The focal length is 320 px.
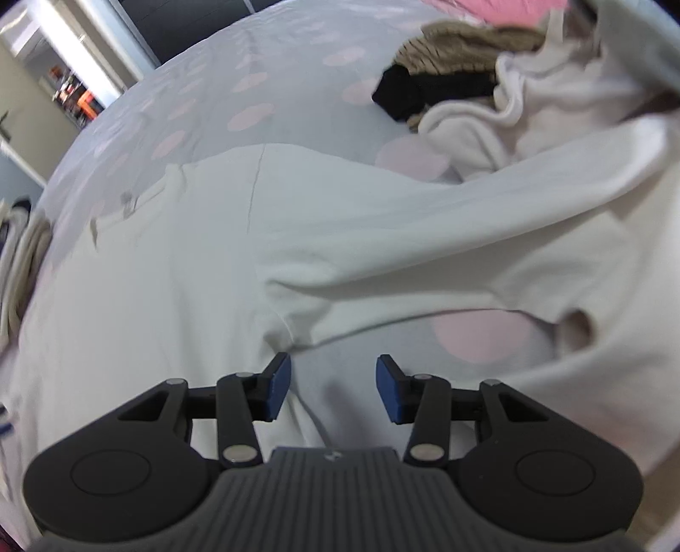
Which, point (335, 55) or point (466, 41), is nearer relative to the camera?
point (466, 41)

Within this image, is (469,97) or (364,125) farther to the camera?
(364,125)

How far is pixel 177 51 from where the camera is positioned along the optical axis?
5.189 feet

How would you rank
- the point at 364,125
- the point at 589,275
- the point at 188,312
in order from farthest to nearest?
the point at 364,125, the point at 188,312, the point at 589,275

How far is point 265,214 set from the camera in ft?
0.901

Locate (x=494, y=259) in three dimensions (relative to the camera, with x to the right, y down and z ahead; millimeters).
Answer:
(92, -17, 170)

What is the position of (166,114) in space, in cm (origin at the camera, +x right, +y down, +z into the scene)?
(-37.0, -37.8, 54.8)

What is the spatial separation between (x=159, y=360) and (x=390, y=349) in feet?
0.634

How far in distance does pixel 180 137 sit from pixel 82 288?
29.1 centimetres

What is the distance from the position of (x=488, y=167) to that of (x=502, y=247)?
0.082 metres

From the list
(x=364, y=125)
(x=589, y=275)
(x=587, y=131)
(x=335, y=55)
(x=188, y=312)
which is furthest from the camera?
(x=335, y=55)

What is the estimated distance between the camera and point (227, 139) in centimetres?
38.4

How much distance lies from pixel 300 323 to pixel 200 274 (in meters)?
0.115

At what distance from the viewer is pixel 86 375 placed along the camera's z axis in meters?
0.262

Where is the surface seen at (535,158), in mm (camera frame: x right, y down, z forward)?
(127, -82, 163)

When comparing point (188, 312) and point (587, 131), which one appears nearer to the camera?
point (587, 131)

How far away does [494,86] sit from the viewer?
0.244 metres

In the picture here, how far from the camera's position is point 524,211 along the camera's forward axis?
0.144 meters

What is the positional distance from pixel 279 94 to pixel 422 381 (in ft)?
1.488

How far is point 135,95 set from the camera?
33.63 inches

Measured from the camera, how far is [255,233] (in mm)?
264

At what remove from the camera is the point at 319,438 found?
17.6cm

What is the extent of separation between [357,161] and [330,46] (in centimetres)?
36.5
